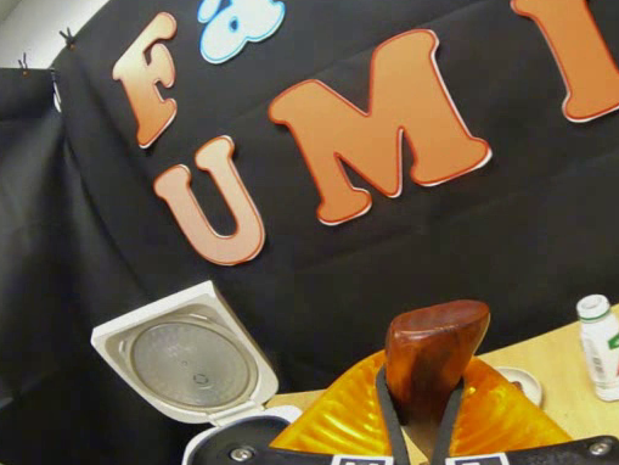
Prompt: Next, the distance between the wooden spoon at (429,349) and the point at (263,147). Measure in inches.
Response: 29.8 in

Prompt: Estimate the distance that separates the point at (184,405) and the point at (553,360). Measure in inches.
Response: 24.2 in

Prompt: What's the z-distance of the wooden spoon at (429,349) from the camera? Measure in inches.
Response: 3.9 in

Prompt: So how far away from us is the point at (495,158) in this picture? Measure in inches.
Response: 24.4 in

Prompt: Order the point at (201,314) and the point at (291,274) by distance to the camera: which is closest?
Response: The point at (201,314)

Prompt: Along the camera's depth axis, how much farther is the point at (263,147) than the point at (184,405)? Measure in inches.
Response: 9.8 in

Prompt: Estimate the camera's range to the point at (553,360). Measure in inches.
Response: 21.1 in

